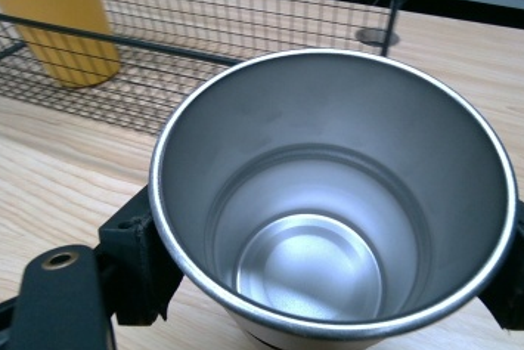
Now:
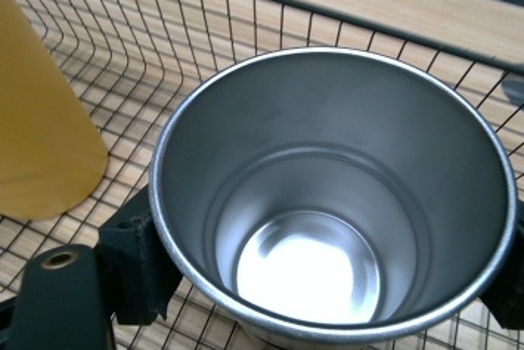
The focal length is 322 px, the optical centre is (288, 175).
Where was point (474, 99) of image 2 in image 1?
[337, 41]
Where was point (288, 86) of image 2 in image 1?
moved
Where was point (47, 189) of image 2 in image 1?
[88, 61]
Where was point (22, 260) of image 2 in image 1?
[69, 102]
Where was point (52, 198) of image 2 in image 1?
[89, 69]
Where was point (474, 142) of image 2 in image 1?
on the gripper
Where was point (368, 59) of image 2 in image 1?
moved
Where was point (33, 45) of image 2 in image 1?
out of view
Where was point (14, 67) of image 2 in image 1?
out of view
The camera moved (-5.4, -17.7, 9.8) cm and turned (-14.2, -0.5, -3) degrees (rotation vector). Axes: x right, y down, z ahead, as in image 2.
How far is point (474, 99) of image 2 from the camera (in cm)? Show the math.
Same point in image 1: (337, 41)
Lens distortion: small
Corrected for the turn = (337, 41) rotated by (14.2, 0.5, 3) degrees = (358, -63)
Parallax in y = -63 − 99 = -162 px
Pixels from centre = -63 − 175 = -238 px
Depth = (focal length × move down − pixels from centre × move ahead) / parallax = (322 × (-17.7) − (-238) × 9.8) / (-162) = (-5699.4 − (-2332.4)) / (-162) = -3367 / (-162) = 20.8 cm
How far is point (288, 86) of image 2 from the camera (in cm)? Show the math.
Same point in image 1: it moved, so can't triangulate
Depth ≈ 9.0 cm
